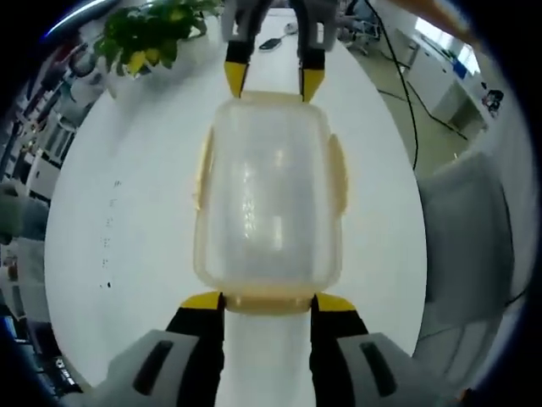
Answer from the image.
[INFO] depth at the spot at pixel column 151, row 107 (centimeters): 34
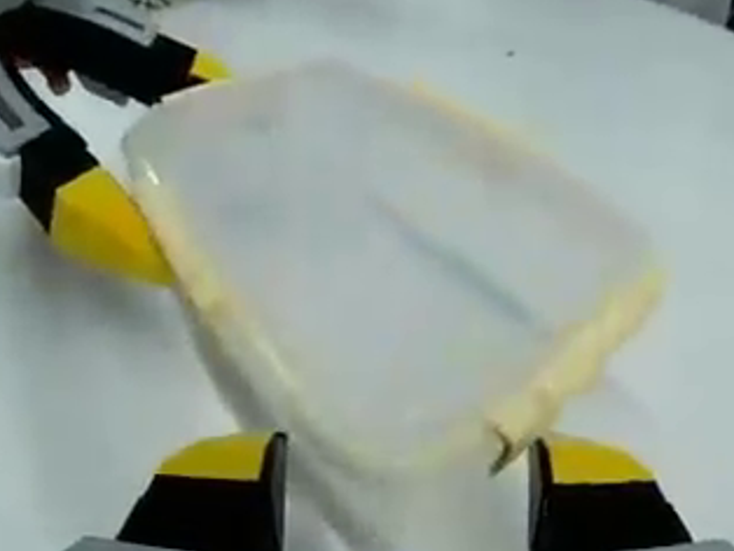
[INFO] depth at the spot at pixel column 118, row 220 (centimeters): 14
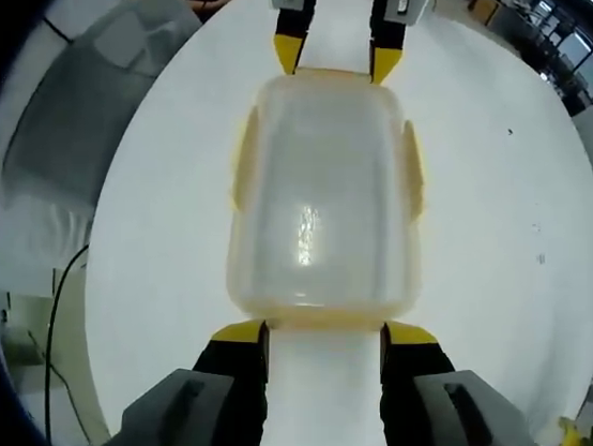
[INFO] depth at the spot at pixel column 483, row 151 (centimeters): 21
